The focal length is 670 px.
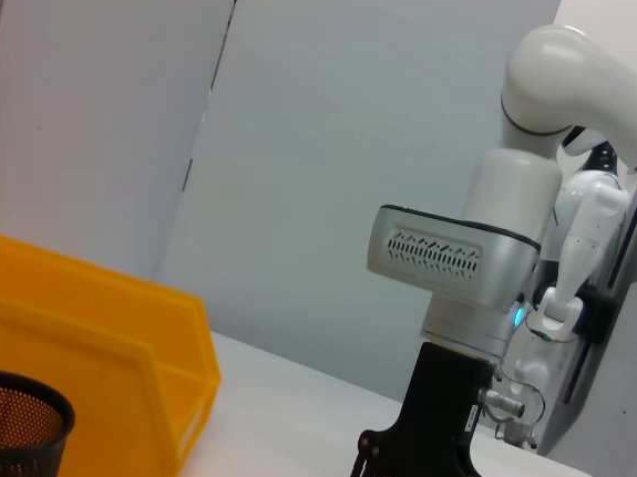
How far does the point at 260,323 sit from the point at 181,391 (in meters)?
0.374

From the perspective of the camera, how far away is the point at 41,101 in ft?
1.798

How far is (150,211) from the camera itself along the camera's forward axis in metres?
0.816

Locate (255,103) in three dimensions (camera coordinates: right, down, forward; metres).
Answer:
(-0.080, -0.172, 0.859)

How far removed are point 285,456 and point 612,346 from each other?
5.084 feet

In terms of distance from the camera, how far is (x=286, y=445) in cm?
60.6

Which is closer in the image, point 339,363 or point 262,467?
point 262,467

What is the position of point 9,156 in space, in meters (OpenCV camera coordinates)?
(-0.245, -0.065, 0.533)

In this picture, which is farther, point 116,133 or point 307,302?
point 307,302

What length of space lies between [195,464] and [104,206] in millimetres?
305

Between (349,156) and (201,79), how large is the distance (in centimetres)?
20.8

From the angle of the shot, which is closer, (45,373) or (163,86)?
(45,373)

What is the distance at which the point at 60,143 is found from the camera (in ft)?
1.948

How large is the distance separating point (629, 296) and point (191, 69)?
1.514m

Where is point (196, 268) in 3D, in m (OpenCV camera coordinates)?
(-0.162, 0.040, 0.894)

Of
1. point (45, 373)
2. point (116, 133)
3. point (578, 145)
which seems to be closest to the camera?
point (45, 373)

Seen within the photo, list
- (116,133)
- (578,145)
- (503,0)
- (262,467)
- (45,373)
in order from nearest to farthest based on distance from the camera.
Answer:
(45,373) → (262,467) → (116,133) → (503,0) → (578,145)

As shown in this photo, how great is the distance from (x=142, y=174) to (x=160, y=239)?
13.1 centimetres

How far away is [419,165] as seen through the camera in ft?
2.855

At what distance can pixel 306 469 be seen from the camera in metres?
0.575

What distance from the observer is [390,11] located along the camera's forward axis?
2.746ft

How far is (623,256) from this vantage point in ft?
6.269

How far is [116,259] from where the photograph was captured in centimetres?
77.2
